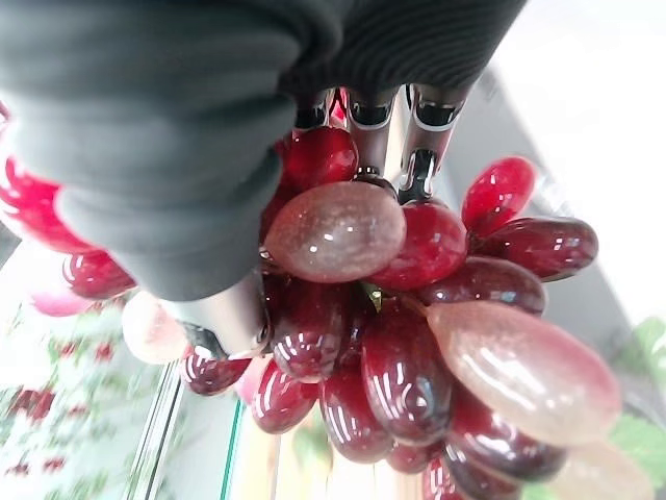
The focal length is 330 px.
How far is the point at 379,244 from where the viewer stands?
74mm

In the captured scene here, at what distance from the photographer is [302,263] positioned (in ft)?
0.257

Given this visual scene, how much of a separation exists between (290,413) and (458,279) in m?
0.068

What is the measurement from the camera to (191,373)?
0.337 feet

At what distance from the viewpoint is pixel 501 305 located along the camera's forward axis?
0.266 feet

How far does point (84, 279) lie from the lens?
3.68 inches

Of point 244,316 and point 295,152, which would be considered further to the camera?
point 295,152

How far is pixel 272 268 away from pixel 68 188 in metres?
0.052

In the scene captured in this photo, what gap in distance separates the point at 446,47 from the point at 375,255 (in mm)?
45

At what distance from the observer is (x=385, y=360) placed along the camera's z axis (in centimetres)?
8.1

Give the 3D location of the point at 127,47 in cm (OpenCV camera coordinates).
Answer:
(-2.0, -2.3, 3.4)

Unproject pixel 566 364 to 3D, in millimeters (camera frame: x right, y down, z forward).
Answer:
(50, 20, 67)

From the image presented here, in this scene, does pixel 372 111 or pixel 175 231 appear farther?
pixel 372 111

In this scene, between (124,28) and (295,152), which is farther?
(295,152)

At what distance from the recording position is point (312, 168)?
0.100 meters

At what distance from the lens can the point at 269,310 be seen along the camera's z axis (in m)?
0.089

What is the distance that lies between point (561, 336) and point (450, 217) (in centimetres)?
3.7

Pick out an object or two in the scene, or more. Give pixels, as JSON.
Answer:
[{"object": "grapes", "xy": [416, 311]}]
